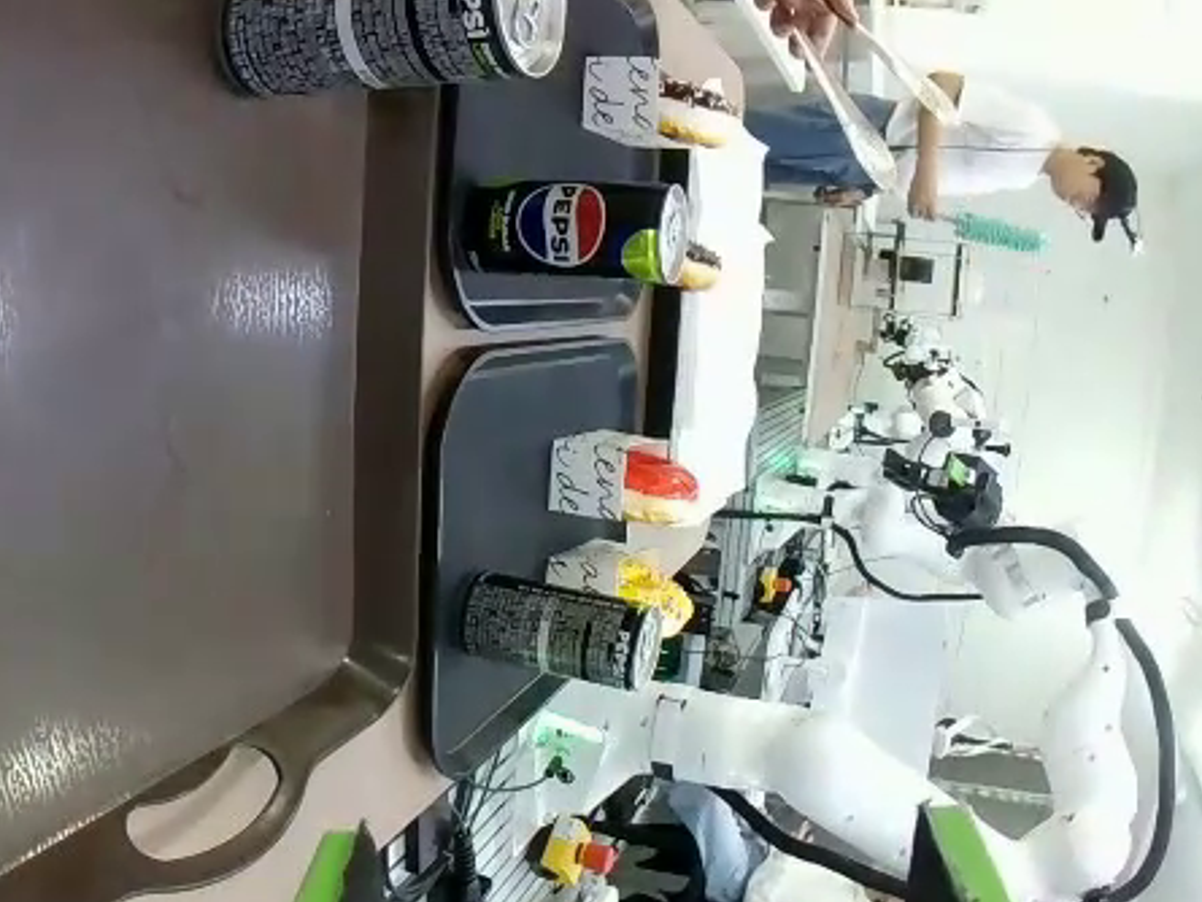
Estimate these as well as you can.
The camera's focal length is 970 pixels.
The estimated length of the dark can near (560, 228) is twelve centimetres.
